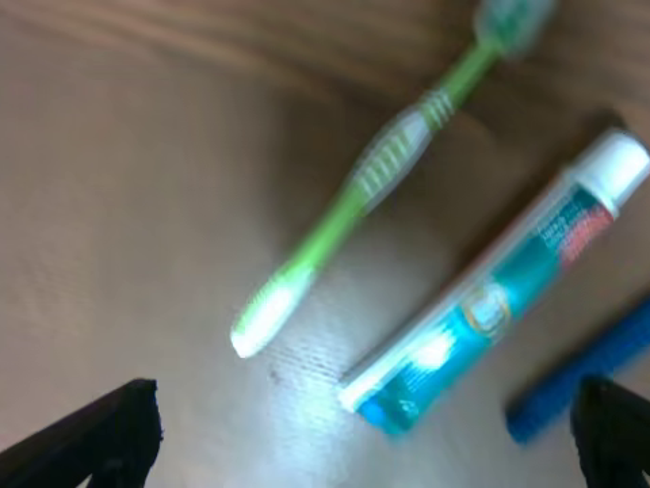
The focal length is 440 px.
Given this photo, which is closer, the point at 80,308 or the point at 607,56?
the point at 607,56

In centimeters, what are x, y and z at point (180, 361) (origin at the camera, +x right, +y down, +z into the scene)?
(-6.1, 5.0, 19.2)

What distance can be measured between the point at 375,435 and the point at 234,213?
0.110 metres

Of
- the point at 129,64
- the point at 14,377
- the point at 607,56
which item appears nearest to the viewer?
the point at 607,56

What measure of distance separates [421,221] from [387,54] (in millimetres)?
65

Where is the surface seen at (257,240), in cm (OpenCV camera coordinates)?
(-2.7, -0.1, 18.2)

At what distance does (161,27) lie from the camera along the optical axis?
6.98 inches

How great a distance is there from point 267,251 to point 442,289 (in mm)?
72

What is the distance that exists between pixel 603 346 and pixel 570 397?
2.4cm

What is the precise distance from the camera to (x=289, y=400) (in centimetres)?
18.8

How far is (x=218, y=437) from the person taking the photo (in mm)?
194

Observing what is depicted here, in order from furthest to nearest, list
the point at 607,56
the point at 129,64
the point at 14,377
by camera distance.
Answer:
the point at 14,377
the point at 129,64
the point at 607,56

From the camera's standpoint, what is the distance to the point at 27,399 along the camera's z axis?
0.667 feet

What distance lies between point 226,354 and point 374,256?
0.075 m

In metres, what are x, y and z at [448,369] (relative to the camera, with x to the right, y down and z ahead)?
(0.048, 0.048, 0.166)

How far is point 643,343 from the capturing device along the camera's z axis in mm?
162

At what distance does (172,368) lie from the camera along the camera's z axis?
19.3 cm

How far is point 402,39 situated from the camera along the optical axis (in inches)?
6.52

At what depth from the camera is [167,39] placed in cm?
17.7

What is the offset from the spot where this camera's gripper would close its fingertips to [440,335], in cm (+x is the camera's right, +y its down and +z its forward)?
(3.8, 0.1, 6.9)

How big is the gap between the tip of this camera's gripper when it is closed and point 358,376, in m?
0.088

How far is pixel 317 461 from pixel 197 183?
5.05 inches

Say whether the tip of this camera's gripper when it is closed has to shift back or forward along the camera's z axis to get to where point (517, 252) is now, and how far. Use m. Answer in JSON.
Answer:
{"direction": "forward", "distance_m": 0.059}

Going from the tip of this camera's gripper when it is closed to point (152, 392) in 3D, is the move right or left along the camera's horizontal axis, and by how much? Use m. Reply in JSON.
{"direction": "left", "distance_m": 0.043}

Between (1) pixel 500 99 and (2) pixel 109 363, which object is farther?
(2) pixel 109 363

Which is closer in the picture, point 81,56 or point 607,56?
point 607,56

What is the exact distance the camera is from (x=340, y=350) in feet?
0.599
